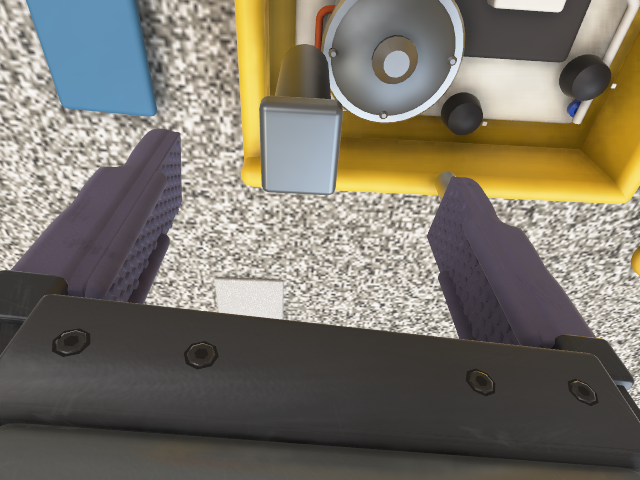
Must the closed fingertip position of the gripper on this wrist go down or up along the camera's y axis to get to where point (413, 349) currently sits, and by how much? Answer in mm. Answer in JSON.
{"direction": "down", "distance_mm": 37}

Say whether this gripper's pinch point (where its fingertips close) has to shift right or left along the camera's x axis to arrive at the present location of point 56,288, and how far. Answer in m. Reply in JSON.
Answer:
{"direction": "left", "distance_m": 0.046}

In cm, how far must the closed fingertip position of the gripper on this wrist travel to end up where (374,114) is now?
23.8

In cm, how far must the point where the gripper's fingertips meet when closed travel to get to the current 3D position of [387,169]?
24.1

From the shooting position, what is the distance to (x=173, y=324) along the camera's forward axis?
0.209 feet

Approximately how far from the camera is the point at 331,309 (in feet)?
2.126

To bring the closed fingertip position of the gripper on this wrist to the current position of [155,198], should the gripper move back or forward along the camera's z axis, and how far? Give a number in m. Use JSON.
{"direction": "back", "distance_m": 0.043}

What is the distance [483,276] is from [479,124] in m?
0.316

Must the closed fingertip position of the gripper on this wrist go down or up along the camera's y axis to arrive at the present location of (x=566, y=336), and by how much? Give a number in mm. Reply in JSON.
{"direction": "down", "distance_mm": 40}

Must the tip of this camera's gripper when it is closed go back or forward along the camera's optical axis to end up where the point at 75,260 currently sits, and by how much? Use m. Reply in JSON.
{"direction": "back", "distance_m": 0.069}

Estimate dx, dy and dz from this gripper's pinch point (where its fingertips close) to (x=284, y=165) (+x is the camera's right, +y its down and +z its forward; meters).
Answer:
(-0.016, -0.019, 0.059)

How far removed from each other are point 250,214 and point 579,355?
479mm

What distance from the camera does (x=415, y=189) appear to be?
38.0cm

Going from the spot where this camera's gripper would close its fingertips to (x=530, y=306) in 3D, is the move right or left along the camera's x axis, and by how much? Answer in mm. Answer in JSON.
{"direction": "right", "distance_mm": 52}

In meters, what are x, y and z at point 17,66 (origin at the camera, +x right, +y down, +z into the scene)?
(-0.301, -0.173, 0.414)

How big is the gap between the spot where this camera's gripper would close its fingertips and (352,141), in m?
0.282

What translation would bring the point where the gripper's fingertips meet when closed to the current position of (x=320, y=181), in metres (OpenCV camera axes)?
(0.002, -0.012, 0.065)

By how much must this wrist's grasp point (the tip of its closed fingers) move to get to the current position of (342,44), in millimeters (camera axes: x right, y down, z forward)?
(20, -135, 174)

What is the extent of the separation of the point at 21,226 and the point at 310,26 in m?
0.453

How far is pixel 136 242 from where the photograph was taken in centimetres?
10.6
